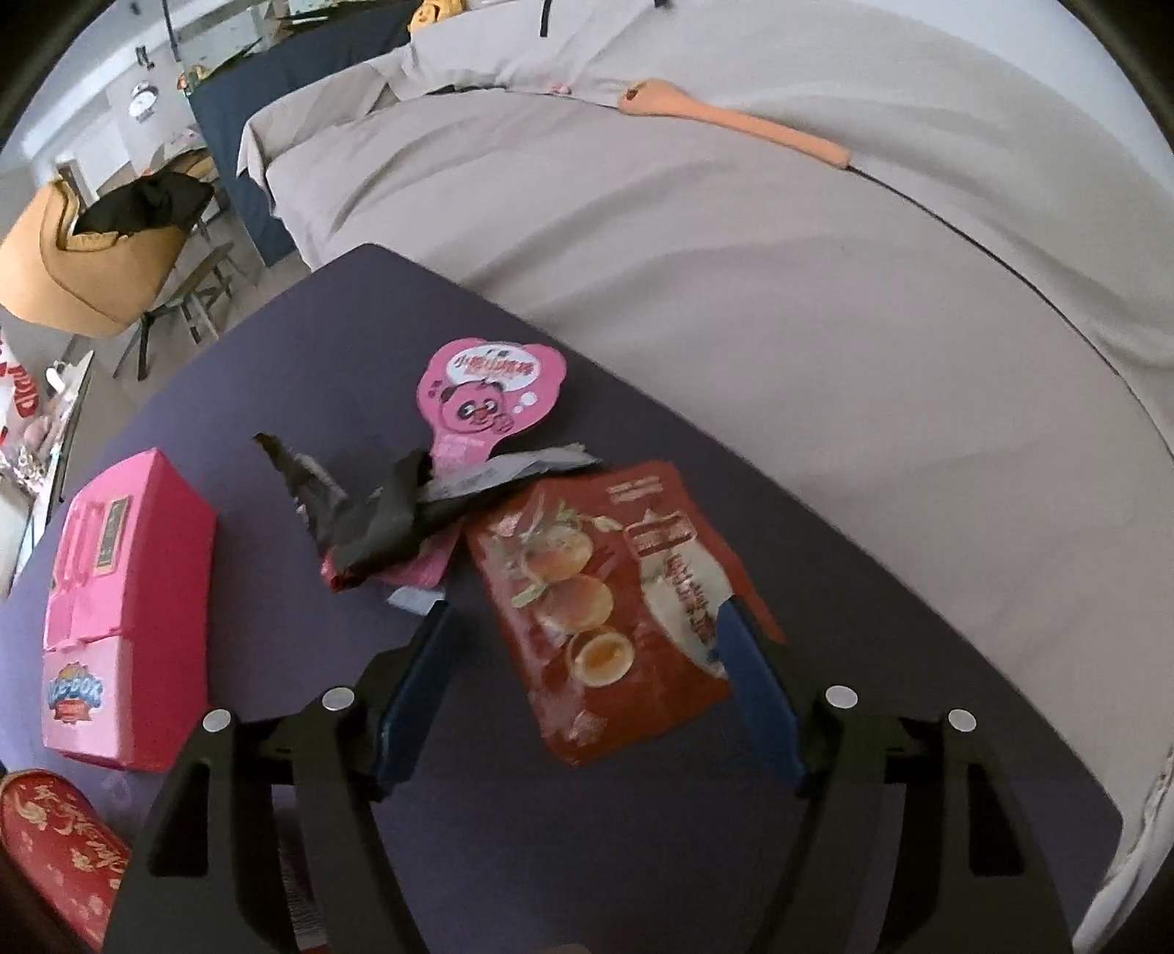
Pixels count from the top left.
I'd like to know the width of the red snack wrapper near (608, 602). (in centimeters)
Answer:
About 6.4 cm.
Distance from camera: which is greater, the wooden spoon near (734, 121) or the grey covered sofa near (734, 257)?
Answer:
The wooden spoon is further away.
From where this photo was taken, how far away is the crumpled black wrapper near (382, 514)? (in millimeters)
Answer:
115 mm.
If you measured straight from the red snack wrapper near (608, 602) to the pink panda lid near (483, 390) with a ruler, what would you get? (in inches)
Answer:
Estimated: 3.3 in.
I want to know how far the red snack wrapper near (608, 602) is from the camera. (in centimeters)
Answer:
It's 10.9 cm away.
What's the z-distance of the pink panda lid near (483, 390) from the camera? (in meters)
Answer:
Its depth is about 0.150 m.
